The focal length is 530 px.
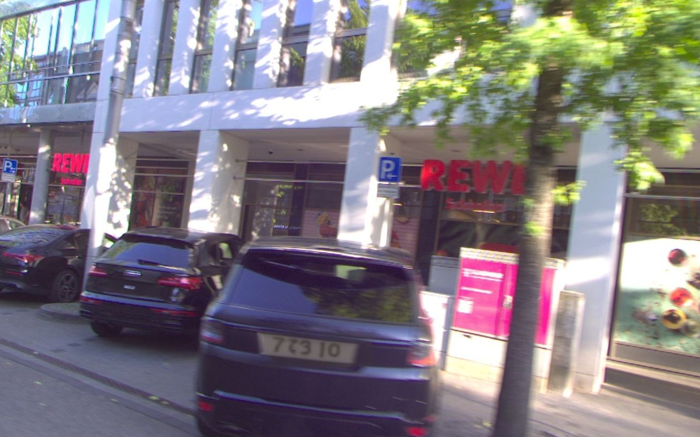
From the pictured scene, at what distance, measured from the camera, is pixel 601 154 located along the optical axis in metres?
7.86

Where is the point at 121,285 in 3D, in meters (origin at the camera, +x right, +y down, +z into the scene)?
(-3.02, 0.85, 6.83)

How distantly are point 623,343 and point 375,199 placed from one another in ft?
19.0

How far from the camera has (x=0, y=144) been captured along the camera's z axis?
19853 mm

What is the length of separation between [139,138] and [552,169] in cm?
1170

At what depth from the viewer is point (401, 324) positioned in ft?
11.8

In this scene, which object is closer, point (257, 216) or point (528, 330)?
point (528, 330)

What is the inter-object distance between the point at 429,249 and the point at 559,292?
5618 mm

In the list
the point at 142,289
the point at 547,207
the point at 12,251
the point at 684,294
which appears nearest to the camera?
the point at 547,207

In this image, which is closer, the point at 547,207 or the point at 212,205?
the point at 547,207

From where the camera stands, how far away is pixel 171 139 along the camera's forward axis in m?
13.6

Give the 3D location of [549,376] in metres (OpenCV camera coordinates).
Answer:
(2.73, 2.09, 7.22)

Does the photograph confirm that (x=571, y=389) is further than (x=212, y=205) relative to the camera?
No

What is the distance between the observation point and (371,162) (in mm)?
9670

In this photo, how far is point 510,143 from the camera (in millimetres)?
5963

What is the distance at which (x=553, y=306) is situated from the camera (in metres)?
7.26

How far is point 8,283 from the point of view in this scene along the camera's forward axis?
8.80 m

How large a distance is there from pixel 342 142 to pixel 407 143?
1498 millimetres

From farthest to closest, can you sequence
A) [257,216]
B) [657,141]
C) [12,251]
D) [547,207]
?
[257,216], [12,251], [547,207], [657,141]

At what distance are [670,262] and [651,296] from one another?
2.35 feet

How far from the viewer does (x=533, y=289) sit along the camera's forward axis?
15.7ft

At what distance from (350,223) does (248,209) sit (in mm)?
10308

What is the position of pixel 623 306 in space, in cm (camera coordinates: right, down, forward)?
(550, 171, 1073)
